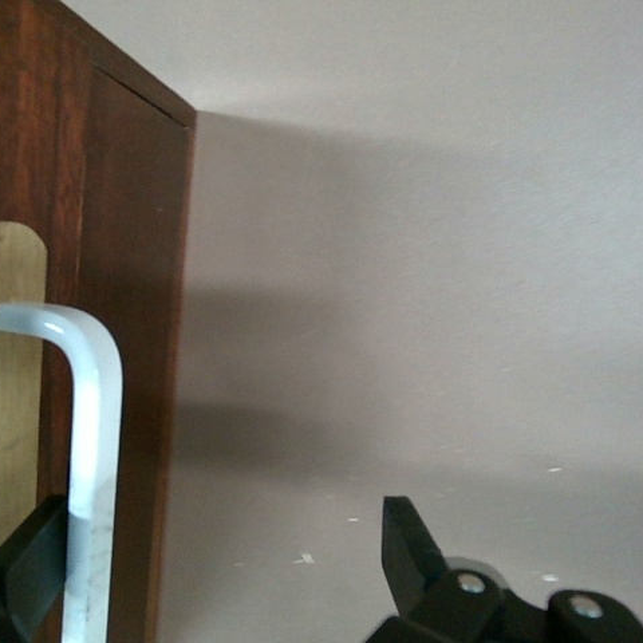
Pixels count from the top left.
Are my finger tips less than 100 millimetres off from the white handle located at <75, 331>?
yes
